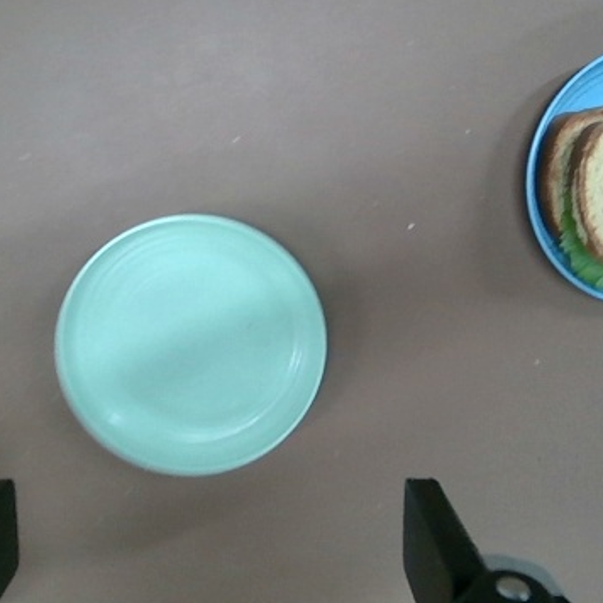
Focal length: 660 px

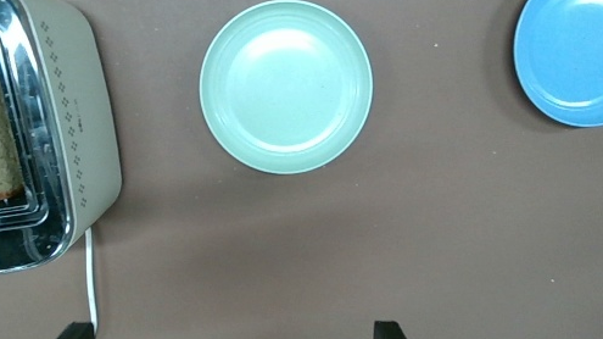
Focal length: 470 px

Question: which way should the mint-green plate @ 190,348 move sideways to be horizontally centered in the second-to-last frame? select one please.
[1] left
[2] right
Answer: 2

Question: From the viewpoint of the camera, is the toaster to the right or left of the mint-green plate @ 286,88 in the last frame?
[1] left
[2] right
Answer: 1

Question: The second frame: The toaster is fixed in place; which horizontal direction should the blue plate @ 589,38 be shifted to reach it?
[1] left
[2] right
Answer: 1

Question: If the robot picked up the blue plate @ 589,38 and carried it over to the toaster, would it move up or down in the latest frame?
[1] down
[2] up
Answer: 1

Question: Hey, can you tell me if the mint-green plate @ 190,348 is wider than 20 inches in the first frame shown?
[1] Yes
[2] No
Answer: 2

